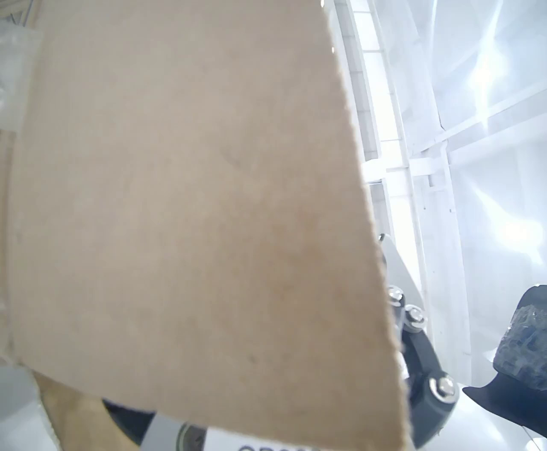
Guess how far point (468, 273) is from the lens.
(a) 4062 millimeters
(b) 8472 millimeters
a
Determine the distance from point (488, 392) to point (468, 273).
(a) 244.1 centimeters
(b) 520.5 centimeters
b
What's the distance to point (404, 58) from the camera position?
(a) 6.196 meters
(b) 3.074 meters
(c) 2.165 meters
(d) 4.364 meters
d
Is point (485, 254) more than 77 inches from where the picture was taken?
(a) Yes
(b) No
a
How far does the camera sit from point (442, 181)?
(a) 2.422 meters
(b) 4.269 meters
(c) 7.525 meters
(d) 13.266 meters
b
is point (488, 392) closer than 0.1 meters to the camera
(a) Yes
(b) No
b
